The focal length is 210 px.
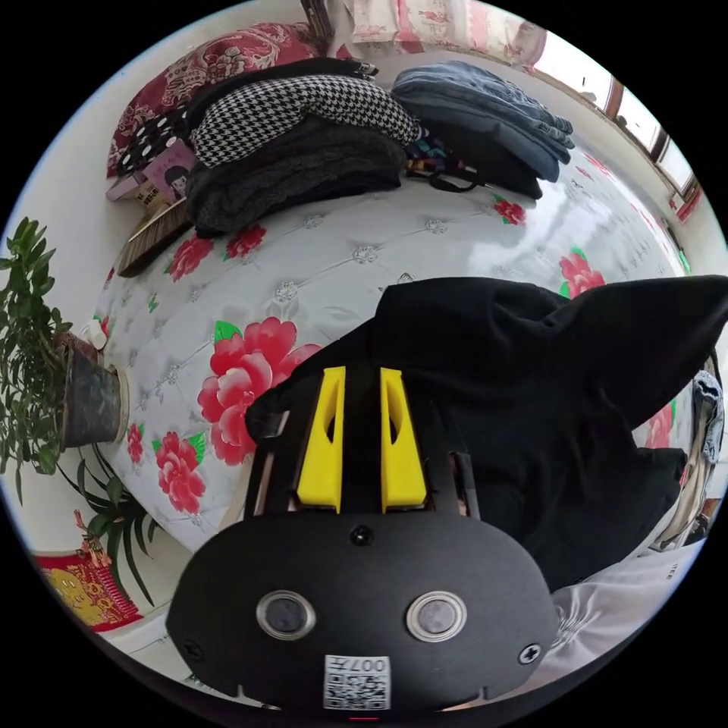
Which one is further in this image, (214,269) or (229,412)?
(214,269)

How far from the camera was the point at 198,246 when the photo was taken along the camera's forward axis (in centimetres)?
31.8

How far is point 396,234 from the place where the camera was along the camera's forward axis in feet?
0.881

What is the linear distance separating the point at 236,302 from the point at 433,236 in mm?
301

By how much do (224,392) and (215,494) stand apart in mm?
148

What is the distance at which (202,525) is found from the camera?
20.9cm

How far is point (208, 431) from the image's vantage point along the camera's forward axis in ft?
0.790

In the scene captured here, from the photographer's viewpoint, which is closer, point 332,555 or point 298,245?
point 332,555

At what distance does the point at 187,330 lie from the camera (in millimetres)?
277

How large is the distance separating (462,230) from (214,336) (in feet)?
1.322

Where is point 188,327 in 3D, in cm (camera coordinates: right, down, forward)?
(-29.5, -6.8, 27.7)

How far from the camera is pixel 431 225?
0.268m

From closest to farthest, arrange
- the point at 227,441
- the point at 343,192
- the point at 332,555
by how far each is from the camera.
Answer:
the point at 332,555
the point at 227,441
the point at 343,192

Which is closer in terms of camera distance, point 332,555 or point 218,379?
point 332,555

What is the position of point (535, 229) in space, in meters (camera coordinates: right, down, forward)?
(0.300, -0.247, 0.254)

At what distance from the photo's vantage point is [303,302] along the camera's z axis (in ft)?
0.847

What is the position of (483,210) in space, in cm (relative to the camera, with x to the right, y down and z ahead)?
(19.9, -26.8, 26.9)

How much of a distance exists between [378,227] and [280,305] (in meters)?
0.181

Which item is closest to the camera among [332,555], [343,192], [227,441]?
[332,555]

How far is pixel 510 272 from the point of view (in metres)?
0.242

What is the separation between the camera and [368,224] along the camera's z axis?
27.7 cm

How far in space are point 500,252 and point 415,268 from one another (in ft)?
0.456

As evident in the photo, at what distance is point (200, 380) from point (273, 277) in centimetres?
18.3
